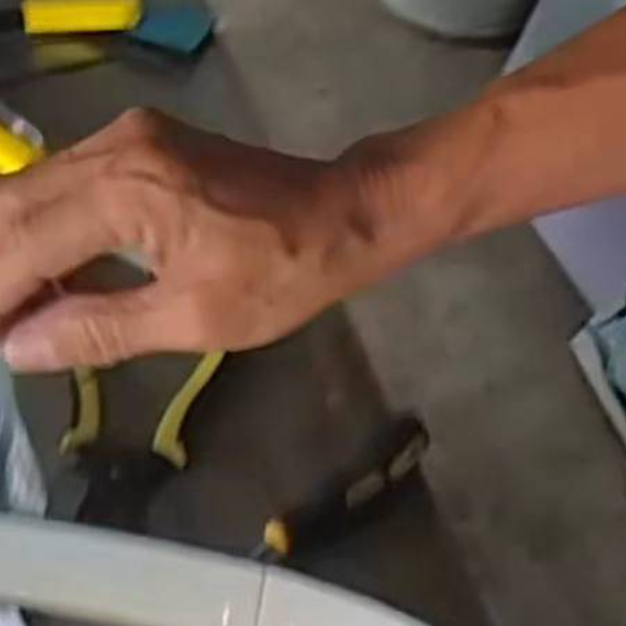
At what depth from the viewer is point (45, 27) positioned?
2.738 feet

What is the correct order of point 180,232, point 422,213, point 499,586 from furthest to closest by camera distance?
point 499,586 > point 422,213 > point 180,232

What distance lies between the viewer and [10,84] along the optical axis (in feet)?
2.736

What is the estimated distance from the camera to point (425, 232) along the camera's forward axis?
1.210 ft

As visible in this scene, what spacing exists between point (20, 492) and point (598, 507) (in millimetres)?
1122

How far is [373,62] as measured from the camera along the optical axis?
85.55 inches

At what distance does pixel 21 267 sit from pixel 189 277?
0.052 metres

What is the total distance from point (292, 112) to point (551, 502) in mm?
952

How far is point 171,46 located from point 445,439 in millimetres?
898

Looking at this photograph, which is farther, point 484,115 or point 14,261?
point 484,115

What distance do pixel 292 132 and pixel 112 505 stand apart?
1.598m

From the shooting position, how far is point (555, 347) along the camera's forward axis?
1.706 meters

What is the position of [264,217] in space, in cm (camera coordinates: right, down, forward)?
(-1.5, -2.9, 34.0)

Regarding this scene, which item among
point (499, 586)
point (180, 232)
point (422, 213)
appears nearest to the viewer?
point (180, 232)

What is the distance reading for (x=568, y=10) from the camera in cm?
176.0

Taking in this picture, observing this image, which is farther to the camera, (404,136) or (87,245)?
(404,136)

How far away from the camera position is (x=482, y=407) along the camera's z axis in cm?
164.0

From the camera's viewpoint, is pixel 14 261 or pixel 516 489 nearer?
pixel 14 261

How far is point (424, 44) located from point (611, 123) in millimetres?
1858

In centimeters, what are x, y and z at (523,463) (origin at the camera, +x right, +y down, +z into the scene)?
(29.5, 21.3, 158.9)

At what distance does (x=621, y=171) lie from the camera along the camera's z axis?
0.393 m

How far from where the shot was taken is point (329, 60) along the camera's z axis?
214.3 cm

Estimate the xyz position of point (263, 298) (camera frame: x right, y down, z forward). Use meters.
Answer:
(-0.016, -0.005, 0.348)
